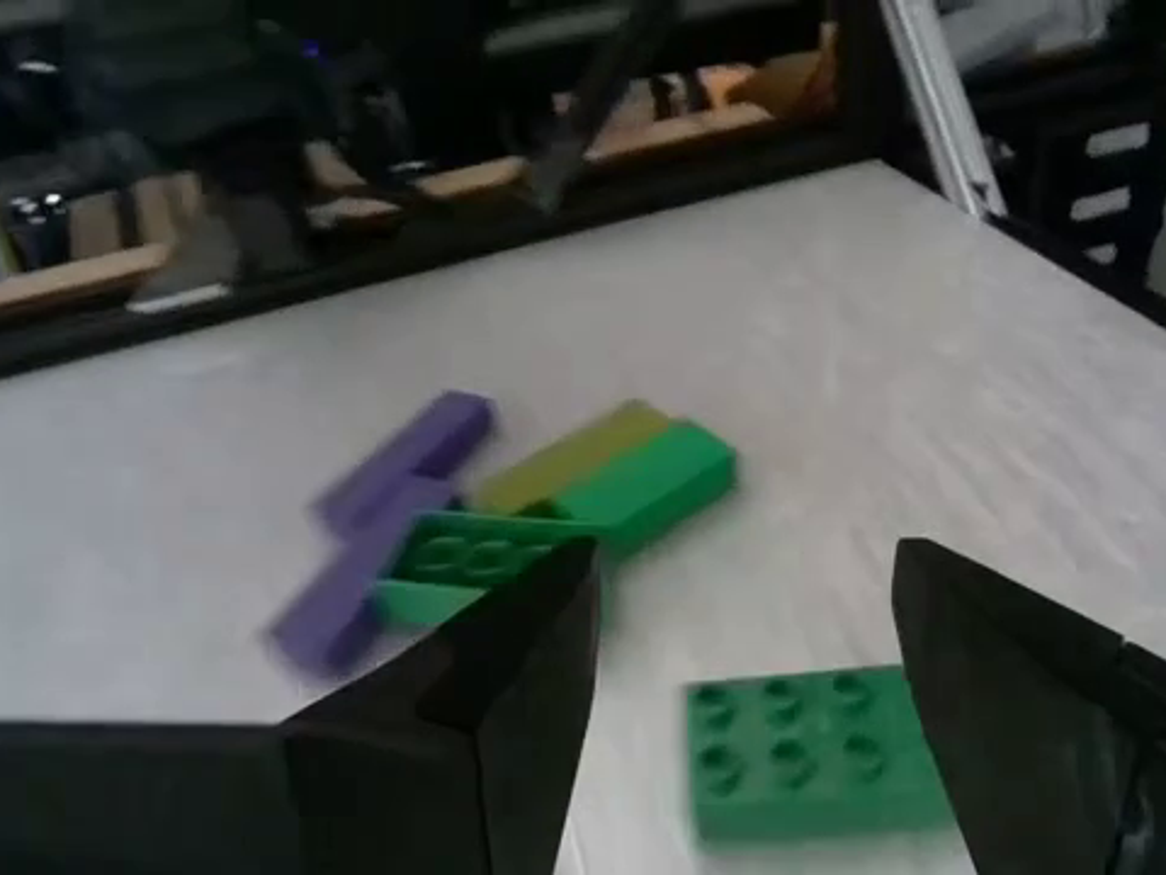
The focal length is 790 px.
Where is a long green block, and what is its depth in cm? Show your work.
Position in the image: (661, 482)
Edges: (621, 454), (667, 529)
Size in pixels = √((667 - 621)² + (529 - 454)²) = 88 px
Real size ≈ 3.1 cm
Depth = focal length · real size / size in pixels = 790 · 3.1 / 88 = 27.8 cm
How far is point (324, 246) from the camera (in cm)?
46.3
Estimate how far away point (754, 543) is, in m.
0.26
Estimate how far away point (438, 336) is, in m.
0.40
